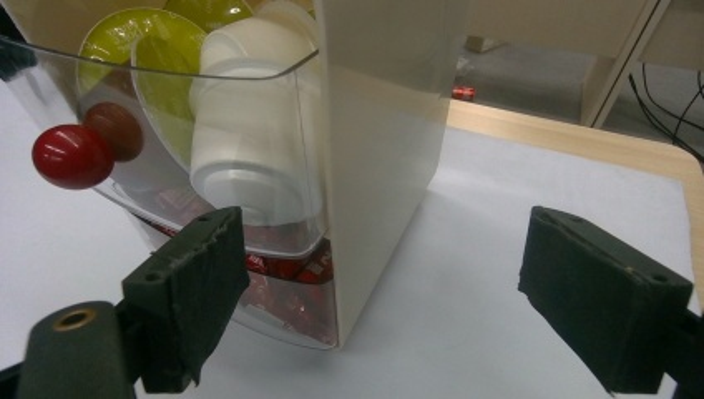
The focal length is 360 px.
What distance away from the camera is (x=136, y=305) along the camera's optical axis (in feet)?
0.202

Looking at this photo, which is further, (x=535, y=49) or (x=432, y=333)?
(x=535, y=49)

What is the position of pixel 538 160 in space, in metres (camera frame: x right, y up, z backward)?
(0.162, 0.034, -0.312)

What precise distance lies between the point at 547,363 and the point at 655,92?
212.7 cm

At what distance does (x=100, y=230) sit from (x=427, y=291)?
0.770 feet

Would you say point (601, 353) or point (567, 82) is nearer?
point (601, 353)

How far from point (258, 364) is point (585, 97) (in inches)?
74.12

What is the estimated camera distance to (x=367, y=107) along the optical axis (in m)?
0.089

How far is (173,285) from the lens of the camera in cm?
6.2

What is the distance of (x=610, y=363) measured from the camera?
6.9 centimetres

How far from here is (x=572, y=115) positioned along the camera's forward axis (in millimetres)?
1580

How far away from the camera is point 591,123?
1.423 m

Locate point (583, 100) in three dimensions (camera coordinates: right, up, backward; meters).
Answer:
(1.045, 0.444, -1.613)

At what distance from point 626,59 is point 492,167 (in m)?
1.355

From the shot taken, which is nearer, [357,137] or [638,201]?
[357,137]

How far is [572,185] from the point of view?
289mm

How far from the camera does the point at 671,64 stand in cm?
122.1

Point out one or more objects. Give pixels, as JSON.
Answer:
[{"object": "clear drawer", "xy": [165, 188]}, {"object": "red knob", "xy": [72, 155]}]
